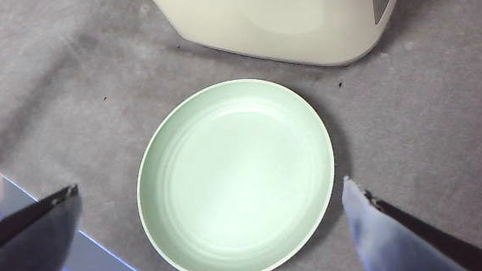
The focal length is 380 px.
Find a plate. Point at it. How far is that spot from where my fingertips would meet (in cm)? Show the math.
Where the fingertips would meet: pixel (216, 195), depth ≈ 13.4 cm
Plate: pixel (235, 177), depth ≈ 38.6 cm
Forward = object depth − fingertip depth = 38.6 − 13.4 = 25.2 cm
Right of the fingertips ≈ 1.9 cm
Down from the fingertips ≈ 3.2 cm
Straight-line distance = √(forward² + right² + down²) = √(25.2² + 1.9² + 3.2²) = 25.5 cm
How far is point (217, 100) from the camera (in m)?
0.421
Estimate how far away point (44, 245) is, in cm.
10.4
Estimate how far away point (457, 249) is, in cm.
9.0
